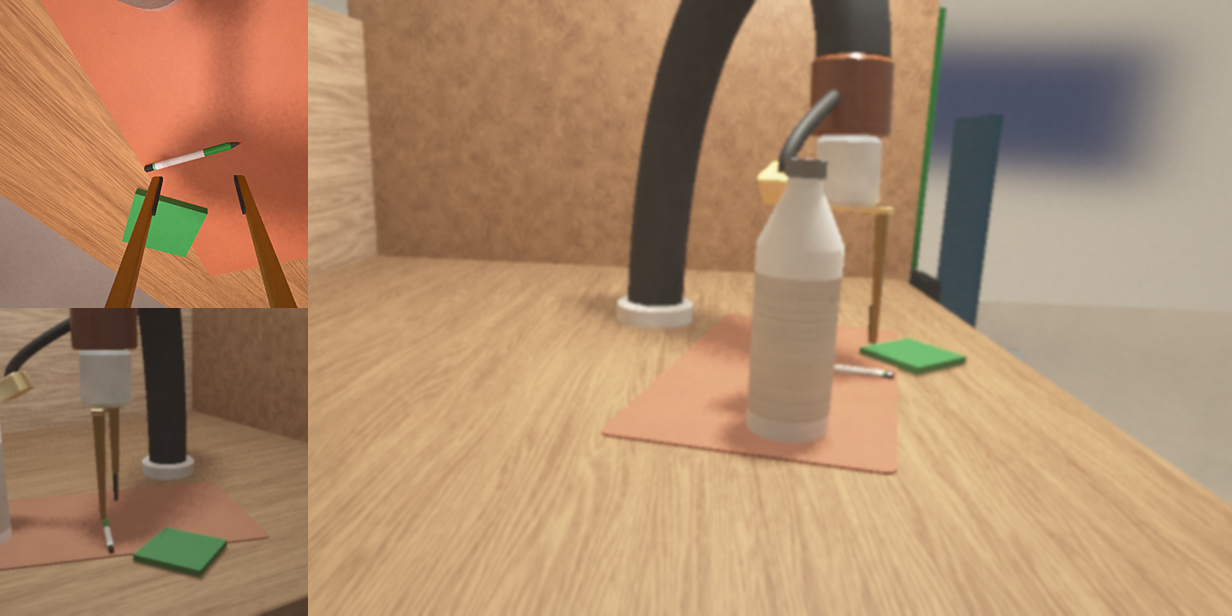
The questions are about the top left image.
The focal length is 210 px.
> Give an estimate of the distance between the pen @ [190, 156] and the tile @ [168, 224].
Somewhere around 3.6 inches.
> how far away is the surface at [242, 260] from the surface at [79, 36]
Somewhere around 11.8 inches.
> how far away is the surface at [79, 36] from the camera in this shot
Roughly 6.4 inches from the viewpoint.
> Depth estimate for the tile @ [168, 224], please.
Roughly 9.4 inches.
